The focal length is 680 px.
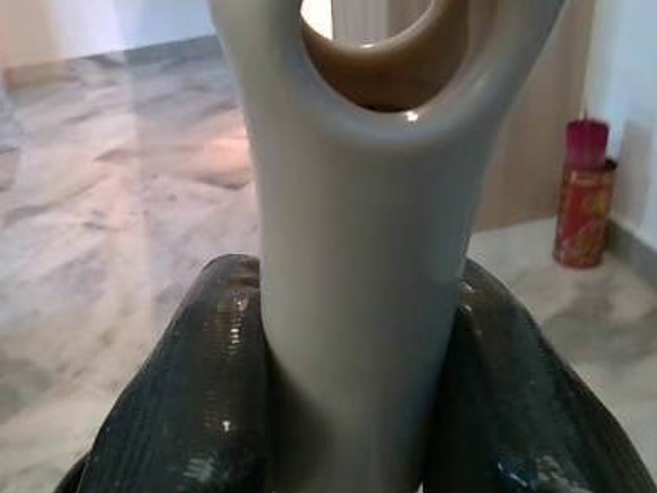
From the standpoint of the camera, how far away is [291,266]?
6.5 cm

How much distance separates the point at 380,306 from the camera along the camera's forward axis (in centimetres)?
6.4

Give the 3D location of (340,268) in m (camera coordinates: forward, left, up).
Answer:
(0.062, -0.001, -0.002)

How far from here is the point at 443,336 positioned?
74 millimetres

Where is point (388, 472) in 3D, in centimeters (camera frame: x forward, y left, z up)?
(8.1, -0.7, -2.6)

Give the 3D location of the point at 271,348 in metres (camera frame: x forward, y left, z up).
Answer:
(0.069, 0.006, -0.010)

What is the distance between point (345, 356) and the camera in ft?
0.219

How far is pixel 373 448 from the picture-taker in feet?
0.251

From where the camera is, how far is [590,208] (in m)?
1.373

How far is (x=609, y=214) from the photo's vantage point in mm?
1467

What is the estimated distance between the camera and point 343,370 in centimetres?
6.8

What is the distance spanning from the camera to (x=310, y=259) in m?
0.063
